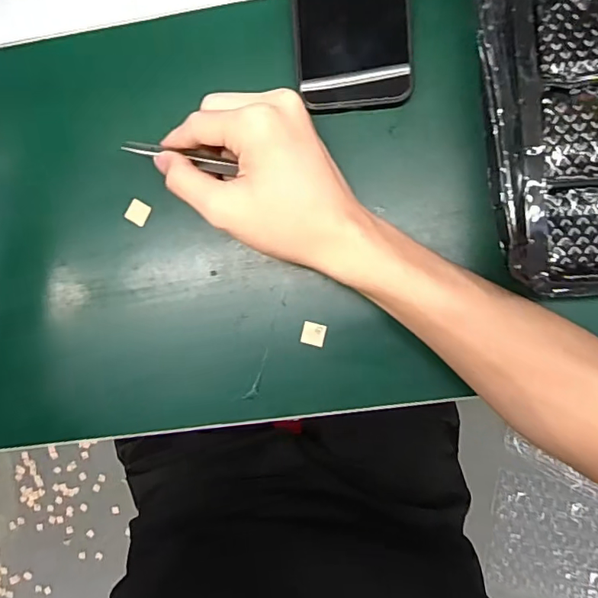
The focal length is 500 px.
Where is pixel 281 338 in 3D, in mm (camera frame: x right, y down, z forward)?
(-13, 28, 361)

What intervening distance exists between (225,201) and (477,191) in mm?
174

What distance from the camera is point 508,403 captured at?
0.306m

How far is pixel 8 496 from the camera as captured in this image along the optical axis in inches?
46.62

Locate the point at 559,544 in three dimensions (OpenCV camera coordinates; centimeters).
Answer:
(52.5, 49.5, 101.3)

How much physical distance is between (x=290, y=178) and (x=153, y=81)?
0.159 metres

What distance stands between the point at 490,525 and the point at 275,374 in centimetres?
88.9

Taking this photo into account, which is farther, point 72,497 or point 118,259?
point 72,497

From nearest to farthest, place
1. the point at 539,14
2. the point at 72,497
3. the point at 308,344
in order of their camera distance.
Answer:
the point at 539,14 → the point at 308,344 → the point at 72,497

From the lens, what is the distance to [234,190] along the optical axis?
0.969 feet

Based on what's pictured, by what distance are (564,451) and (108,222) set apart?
0.346 metres

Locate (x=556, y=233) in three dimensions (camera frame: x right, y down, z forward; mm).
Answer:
(145, -37, 284)

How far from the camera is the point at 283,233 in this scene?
11.84 inches

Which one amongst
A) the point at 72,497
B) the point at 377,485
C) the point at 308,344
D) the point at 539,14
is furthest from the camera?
the point at 72,497

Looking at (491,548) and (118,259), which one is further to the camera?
(491,548)

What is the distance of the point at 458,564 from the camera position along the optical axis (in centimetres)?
50.8

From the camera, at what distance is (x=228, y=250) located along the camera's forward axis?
36.5cm

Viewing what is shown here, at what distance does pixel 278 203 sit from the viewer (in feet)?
0.963

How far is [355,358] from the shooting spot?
0.354m

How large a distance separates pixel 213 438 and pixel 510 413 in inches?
14.13

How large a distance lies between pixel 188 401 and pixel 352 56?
0.877 ft

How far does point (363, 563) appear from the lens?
0.497 m

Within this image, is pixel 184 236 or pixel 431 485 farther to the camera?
pixel 431 485
